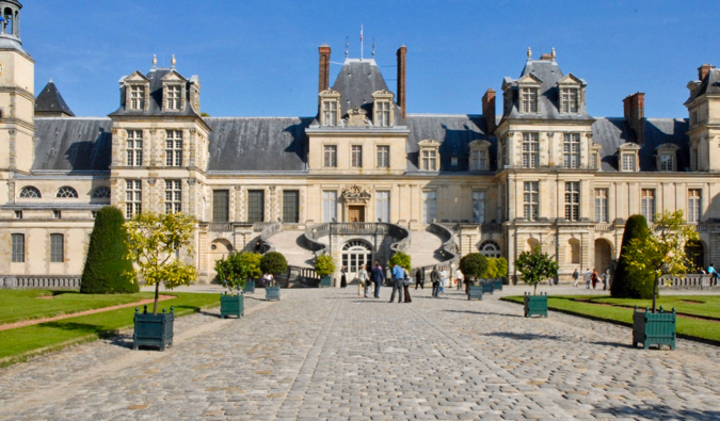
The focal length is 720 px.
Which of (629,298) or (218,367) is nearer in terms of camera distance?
(218,367)

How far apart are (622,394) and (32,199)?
45652mm

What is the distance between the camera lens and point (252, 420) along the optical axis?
25.5ft

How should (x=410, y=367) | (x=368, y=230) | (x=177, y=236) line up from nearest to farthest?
(x=410, y=367)
(x=177, y=236)
(x=368, y=230)

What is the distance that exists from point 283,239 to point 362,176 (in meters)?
7.52

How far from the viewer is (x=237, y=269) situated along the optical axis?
88.2 feet

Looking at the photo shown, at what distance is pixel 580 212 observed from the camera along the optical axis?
46.3m

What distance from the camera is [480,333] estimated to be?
1627 centimetres

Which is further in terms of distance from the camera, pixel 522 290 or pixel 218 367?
pixel 522 290

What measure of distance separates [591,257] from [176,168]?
88.4ft

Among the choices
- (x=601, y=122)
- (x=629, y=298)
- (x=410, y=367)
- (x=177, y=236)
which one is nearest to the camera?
(x=410, y=367)

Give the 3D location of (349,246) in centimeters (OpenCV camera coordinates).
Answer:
(-66, 226, 4475)

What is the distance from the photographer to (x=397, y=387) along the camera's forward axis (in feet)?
31.6

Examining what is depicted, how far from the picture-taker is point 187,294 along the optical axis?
29.5m

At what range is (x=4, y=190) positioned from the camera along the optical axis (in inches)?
1832

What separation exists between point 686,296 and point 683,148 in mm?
24879

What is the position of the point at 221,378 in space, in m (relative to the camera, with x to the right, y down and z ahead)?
(-1.99, 2.42, 10.33)

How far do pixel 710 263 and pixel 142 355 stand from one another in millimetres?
43649

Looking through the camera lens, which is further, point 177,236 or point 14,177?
point 14,177

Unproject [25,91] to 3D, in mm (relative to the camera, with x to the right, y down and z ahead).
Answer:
(-21839, -7790, 46906)

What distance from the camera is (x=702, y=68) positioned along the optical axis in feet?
169

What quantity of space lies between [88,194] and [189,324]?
106 ft

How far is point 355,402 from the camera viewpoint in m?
8.69
